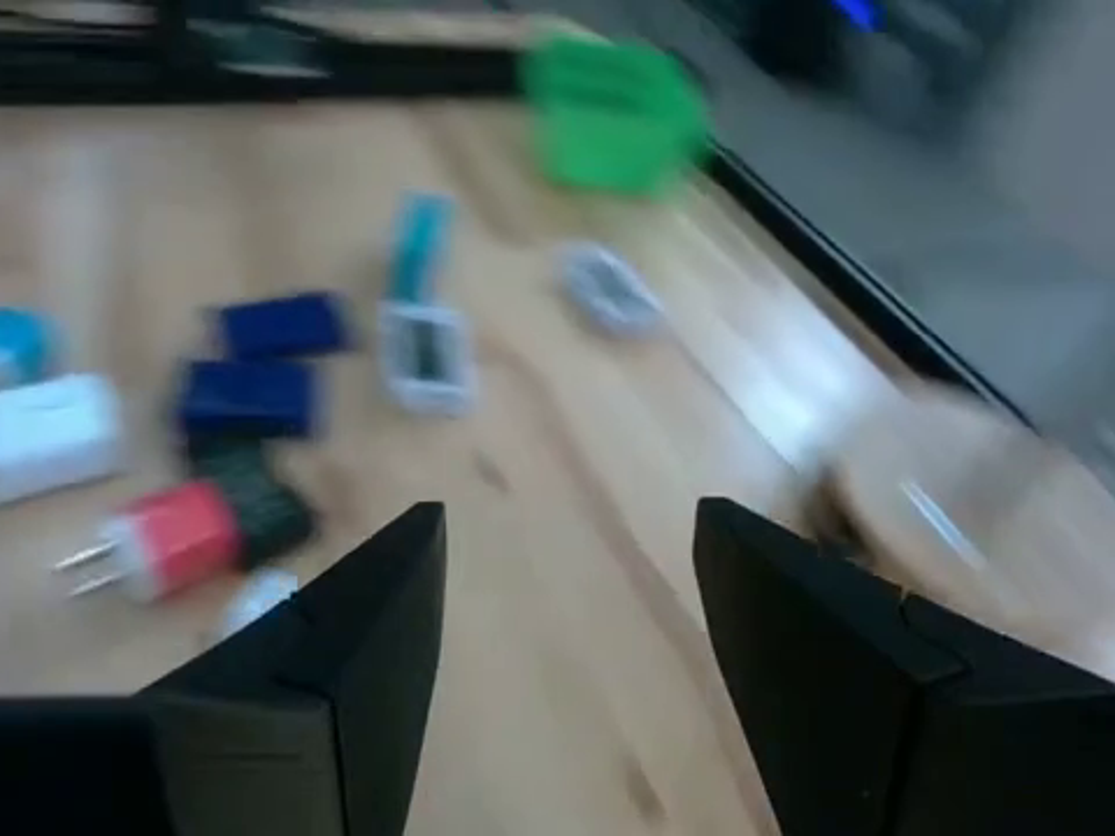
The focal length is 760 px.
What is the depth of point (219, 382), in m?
0.325
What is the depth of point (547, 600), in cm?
29.8
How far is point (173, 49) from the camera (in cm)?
50.2
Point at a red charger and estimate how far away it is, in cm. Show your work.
Pixel: (173, 542)
Opposite edges: (129, 506), (167, 593)
Apparent span = √((167 − 129)² + (593 − 506)²) = 95 px
Actual span ≈ 3.3 cm
Distance from the camera = focal length × actual span ÷ apparent span = 760 × 3.3 ÷ 95 = 26.4 cm
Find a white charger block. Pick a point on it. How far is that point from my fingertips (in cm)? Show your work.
Where the fingertips would meet: at (587, 545), depth ≈ 10.9 cm
White charger block: at (38, 442), depth ≈ 27.6 cm
Forward = object depth − fingertip depth = 27.6 − 10.9 = 16.7 cm
Right of the fingertips ≈ -18.6 cm
Down from the fingertips ≈ -0.9 cm
Straight-line distance = √(forward² + right² + down²) = √(16.7² + (-18.6)² + (-0.9)²) = 25.0 cm
